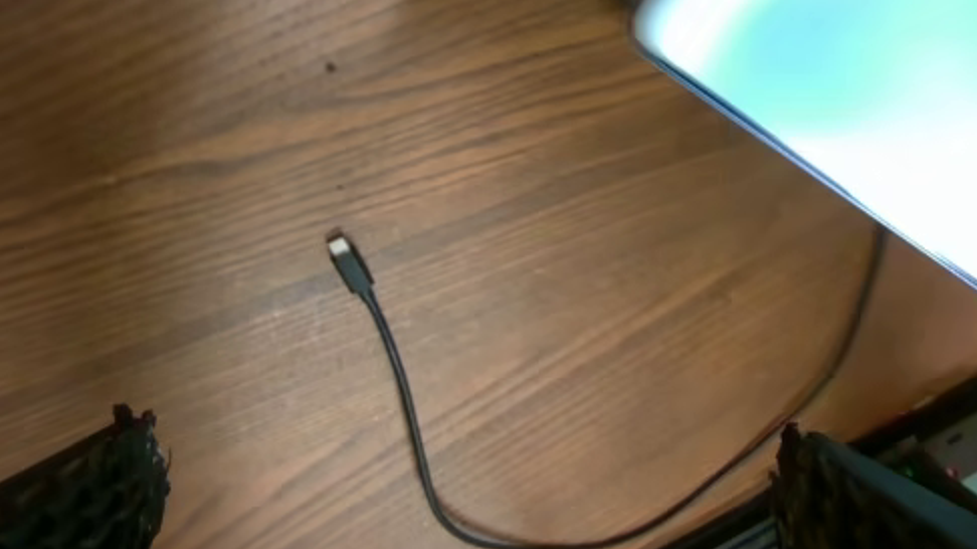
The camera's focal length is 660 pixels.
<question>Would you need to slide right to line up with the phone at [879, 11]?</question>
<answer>yes</answer>
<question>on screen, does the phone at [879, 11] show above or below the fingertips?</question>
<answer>above</answer>
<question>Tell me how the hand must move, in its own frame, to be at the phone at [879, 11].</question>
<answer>7.9cm right, 5.5cm up and 6.0cm forward</answer>
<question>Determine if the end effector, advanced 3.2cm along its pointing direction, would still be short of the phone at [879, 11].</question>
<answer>yes</answer>
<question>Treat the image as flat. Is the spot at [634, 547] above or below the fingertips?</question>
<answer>below</answer>
